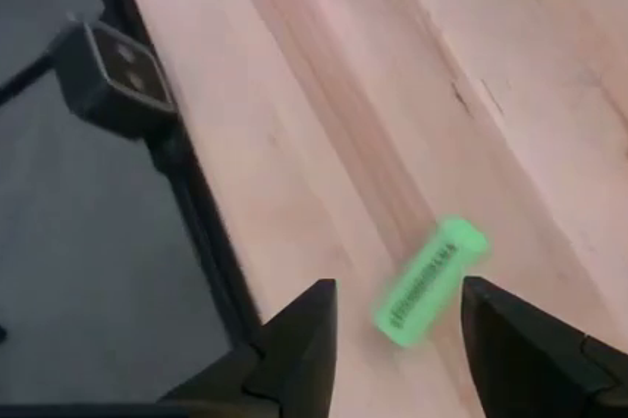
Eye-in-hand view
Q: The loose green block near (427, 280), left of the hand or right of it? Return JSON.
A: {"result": "right"}
